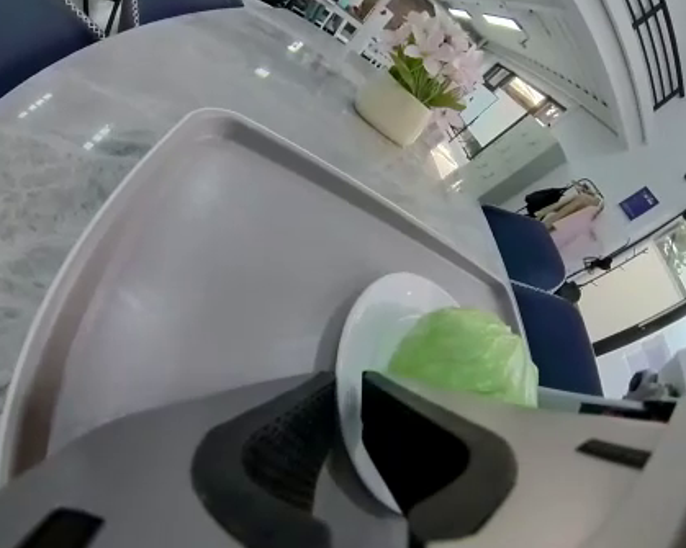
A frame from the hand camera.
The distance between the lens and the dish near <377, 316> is 14.4 cm.
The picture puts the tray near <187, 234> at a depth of 11.6 cm.
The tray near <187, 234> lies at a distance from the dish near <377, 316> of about 11.4 cm.
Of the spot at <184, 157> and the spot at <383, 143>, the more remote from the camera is the spot at <383, 143>.
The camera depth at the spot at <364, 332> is 13.6 cm.
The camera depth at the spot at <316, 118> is 26.4 cm.
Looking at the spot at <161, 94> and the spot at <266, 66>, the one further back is the spot at <266, 66>.
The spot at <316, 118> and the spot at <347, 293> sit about 22.5 cm from each other.
